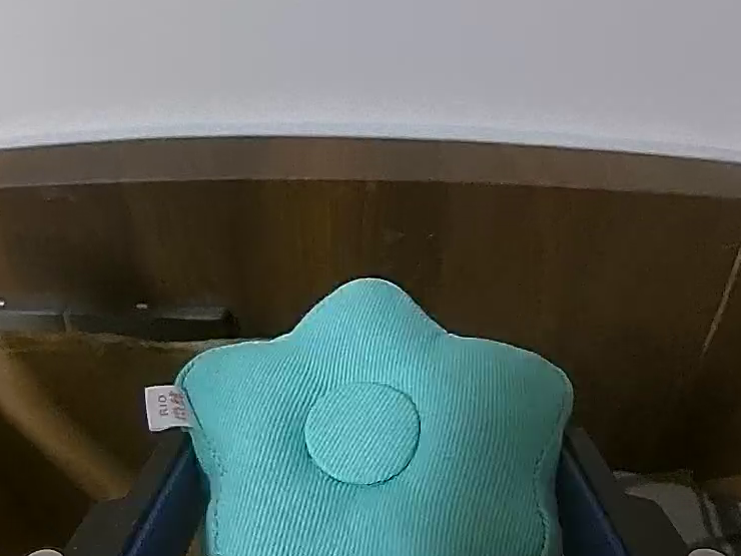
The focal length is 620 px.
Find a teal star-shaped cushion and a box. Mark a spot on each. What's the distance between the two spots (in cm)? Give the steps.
Teal star-shaped cushion: at (376, 465), depth ≈ 9.7 cm
Box: at (45, 395), depth ≈ 22.7 cm
Difference across the image ≈ 13.6 cm
Depth difference = 22.7 - 9.7 = 13.0 cm
Straight-line distance = √(difference across the image² + depth difference²) = √(13.6² + 13.0²) = 18.8 cm
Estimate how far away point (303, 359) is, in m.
0.111
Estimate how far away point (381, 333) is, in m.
0.114
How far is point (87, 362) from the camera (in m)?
0.219
